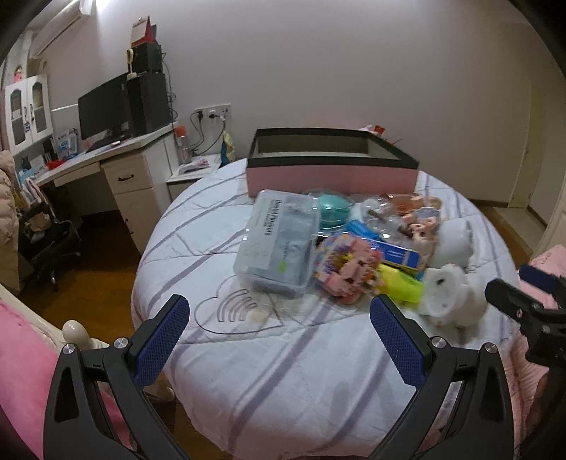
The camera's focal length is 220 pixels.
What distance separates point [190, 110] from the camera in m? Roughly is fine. 1.18 metres
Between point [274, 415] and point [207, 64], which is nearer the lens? point [274, 415]
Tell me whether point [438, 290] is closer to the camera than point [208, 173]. yes
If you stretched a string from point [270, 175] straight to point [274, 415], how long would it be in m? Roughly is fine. 0.27 metres
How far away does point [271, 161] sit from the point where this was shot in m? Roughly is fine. 0.28 metres
